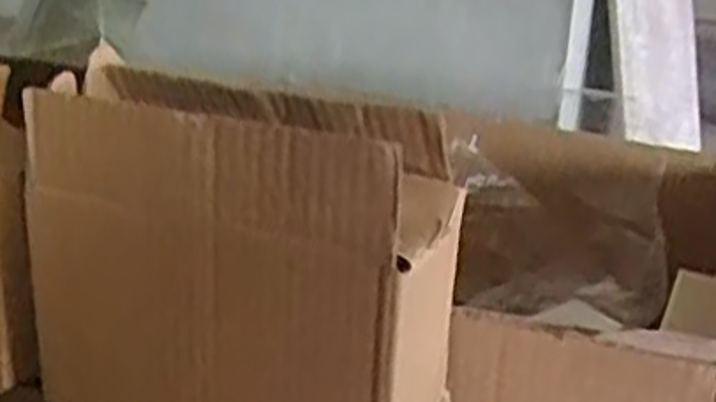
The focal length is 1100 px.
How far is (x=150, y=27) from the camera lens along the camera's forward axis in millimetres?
1146

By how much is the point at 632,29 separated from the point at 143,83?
82.7 centimetres

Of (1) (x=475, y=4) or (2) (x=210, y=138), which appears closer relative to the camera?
(2) (x=210, y=138)

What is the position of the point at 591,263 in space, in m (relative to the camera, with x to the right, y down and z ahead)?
(0.177, 0.048, 0.842)

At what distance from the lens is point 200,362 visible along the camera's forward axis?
480 mm

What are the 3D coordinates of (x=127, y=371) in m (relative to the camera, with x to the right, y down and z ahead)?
(-0.105, 0.078, 0.494)

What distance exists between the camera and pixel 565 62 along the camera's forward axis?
41.50 inches

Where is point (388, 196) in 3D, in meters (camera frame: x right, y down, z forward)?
(0.012, -0.002, 0.421)

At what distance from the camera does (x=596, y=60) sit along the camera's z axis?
1169 millimetres

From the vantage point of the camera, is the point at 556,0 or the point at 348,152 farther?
the point at 556,0

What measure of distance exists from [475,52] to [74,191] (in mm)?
687

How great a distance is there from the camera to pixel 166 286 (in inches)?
18.51

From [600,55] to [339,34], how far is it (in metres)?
0.28

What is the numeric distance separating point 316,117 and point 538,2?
592 mm

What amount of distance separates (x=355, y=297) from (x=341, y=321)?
0.58 inches

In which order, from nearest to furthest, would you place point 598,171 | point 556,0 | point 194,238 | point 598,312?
point 194,238 < point 598,312 < point 598,171 < point 556,0

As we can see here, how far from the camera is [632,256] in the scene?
0.81 meters

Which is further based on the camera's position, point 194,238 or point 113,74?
point 113,74

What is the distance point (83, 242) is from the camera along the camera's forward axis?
474mm

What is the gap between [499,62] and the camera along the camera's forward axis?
1095mm

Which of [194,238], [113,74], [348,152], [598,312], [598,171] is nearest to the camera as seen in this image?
[348,152]

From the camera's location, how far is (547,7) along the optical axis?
1.03 meters

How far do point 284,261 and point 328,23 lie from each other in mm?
739
